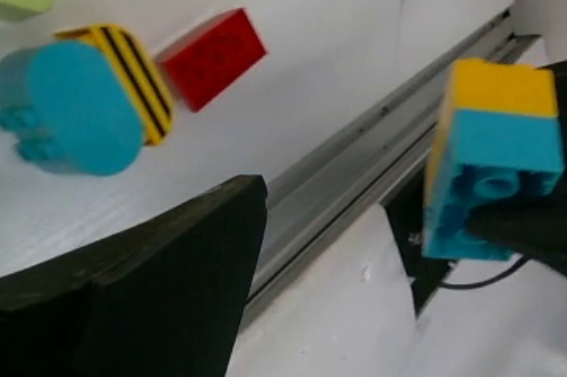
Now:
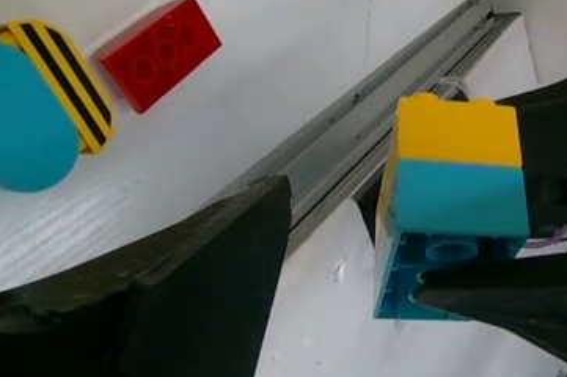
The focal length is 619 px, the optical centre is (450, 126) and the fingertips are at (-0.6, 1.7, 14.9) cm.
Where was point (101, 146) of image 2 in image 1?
[161, 140]
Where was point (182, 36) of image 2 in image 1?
[233, 44]
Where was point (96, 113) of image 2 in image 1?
[158, 110]
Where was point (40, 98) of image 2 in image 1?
[113, 92]
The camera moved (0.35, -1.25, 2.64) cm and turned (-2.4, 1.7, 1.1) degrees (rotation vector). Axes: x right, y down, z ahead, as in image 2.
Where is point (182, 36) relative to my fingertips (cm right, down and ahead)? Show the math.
Match in image 1: (233, 44)
Lens distortion: small
Without the rotation = (233, 44) rotated by (2.4, -1.7, -1.1) degrees = (209, 21)
Shift in x = 209 - 182 = 27 px
Pixels from centre = 209 - 450 = -241 px
Depth = (focal length * move right - pixels from centre * move ahead) / shift = (619 * 0.35 - (-241) * 2.64) / 27 = (216.65 - (-636.24)) / 27 = 852.89 / 27 = 31.6 cm
Right of the camera = (x - centre x) * depth / focal length = (182 - 450) * 31.6 / 619 = -13.7 cm
Down from the camera = (y - centre y) * depth / focal length = (36 - 126) * 31.6 / 619 = -4.6 cm
Offset = (right, down, depth) - fingertips = (-13.7, -4.6, 31.6) - (-0.6, 1.7, 14.9) = (-13.1, -6.3, 16.7) cm
Between the fingers? no
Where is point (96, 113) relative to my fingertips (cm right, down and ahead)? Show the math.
Match in image 1: (158, 110)
Lens distortion: small
Without the rotation = (158, 110) rotated by (2.4, -1.7, -1.1) degrees = (134, 89)
Shift in x = 134 - 96 = 38 px
Pixels from centre = 134 - 450 = -316 px
Depth = (focal length * move right - pixels from centre * move ahead) / shift = (619 * 0.35 - (-316) * 2.64) / 38 = (216.65 - (-834.24)) / 38 = 1050.89 / 38 = 27.7 cm
Right of the camera ~ -16.1 cm
Down from the camera ~ -0.6 cm
Offset = (right, down, depth) - fingertips = (-16.1, -0.6, 27.7) - (-0.6, 1.7, 14.9) = (-15.5, -2.3, 12.8) cm
Between the fingers? no
